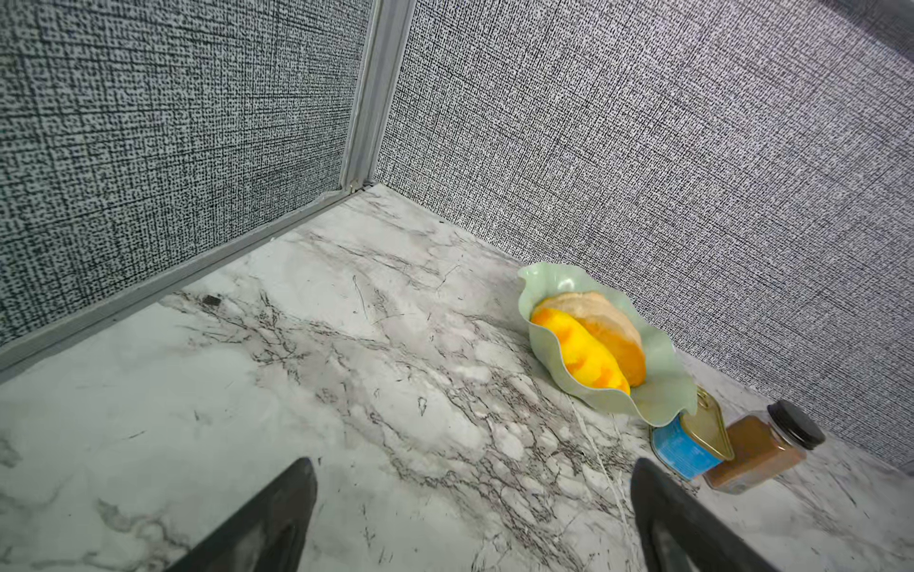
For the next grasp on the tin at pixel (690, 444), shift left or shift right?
Looks like right.
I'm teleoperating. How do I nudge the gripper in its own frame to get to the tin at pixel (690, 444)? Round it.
Shift 22 centimetres right, 18 centimetres down and 15 centimetres forward.
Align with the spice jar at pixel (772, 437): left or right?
Going by the photo, right.
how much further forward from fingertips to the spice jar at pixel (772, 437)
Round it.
15 centimetres forward.
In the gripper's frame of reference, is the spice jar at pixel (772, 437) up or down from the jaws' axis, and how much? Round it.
Move 16 centimetres down.
